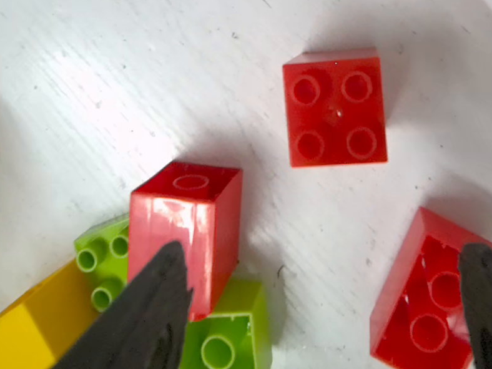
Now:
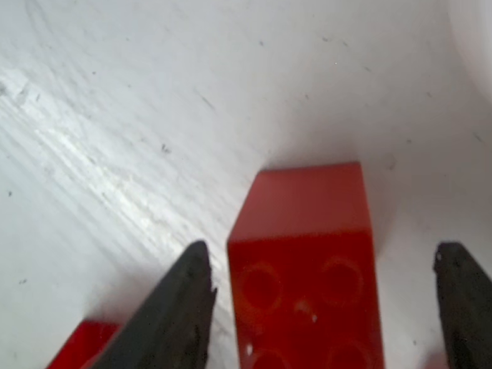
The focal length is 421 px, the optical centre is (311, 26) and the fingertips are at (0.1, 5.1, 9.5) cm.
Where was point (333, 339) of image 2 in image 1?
[352, 126]
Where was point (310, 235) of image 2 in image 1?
[338, 60]
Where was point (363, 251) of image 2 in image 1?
[373, 70]
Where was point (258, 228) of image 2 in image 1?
[301, 59]
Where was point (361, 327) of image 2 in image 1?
[370, 118]
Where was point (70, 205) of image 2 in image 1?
[166, 75]
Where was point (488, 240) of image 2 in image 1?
[475, 107]
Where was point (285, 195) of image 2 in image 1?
[320, 54]
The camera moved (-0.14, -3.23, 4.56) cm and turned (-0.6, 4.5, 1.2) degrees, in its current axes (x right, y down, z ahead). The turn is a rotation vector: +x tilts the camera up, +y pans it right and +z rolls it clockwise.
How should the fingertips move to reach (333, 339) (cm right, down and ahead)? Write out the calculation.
Same point in image 1: (352, 126)
Lens distortion: small
Without the rotation = (352, 126) rotated by (0.6, -4.5, -1.2) degrees = (321, 120)
Parallax in y = 120 − 339 = -219 px
Pixels from centre = 120 − 26 = 94 px
Depth = (focal length × move down − pixels from centre × move ahead) ÷ parallax = (421 × (-3.23) − 94 × 4.56) ÷ (-219) = (-1359.83 − 428.64) ÷ (-219) = -1788.47 ÷ (-219) = 8.2 cm
Right of the camera ≈ 0.4 cm
Down from the camera ≈ 5.7 cm
Offset = (right, down, depth) − fingertips = (0.4, 5.7, 8.2) − (0.1, 5.1, 9.5) = (0.3, 0.6, -1.3) cm
Would closing now pinch that exact spot? yes
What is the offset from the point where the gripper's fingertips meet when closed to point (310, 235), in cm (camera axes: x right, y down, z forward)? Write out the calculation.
Same point in image 1: (338, 60)
Lens distortion: small
Without the rotation = (338, 60) rotated by (0.6, -4.5, -1.2) degrees = (306, 55)
Parallax in y = 55 − 235 = -180 px
Pixels from centre = 55 − 26 = 29 px
Depth = (focal length × move down − pixels from centre × move ahead) ÷ parallax = (421 × (-3.23) − 29 × 4.56) ÷ (-180) = (-1359.83 − 132.24) ÷ (-180) = -1492.07 ÷ (-180) = 8.3 cm
Right of the camera ≈ 0.0 cm
Down from the camera ≈ 3.9 cm
Offset = (right, down, depth) − fingertips = (0.0, 3.9, 8.3) − (0.1, 5.1, 9.5) = (-0.1, -1.2, -1.2) cm
Would closing now pinch that exact spot? maybe
